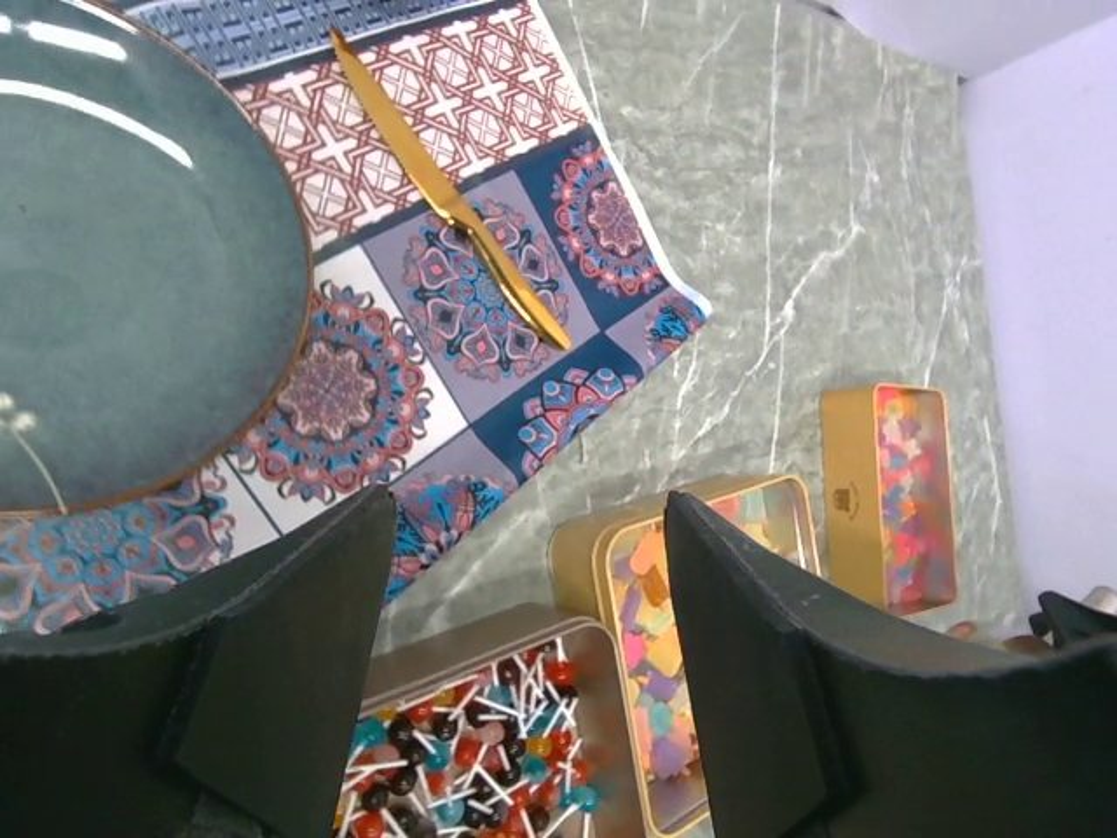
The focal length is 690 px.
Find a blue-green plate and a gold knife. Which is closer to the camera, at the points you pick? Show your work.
Blue-green plate: pixel (157, 252), depth ≈ 30.2 cm
Gold knife: pixel (424, 173), depth ≈ 38.5 cm
Comparison: 30.2 < 38.5
Answer: blue-green plate
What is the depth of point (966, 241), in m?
0.758
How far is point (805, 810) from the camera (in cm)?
7.1
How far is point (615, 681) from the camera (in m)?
0.374
